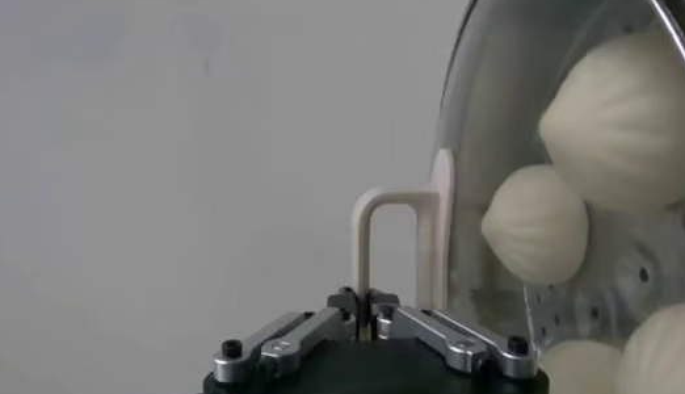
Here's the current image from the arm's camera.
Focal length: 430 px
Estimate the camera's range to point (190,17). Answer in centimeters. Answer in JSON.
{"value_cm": 46.9}
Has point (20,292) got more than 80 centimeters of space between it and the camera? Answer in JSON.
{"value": false}
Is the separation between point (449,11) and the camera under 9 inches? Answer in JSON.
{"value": false}
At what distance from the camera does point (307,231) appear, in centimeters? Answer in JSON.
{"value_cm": 51.8}
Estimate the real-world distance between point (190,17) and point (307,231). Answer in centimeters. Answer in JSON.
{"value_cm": 27.3}
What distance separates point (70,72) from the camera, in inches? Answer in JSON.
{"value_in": 18.5}
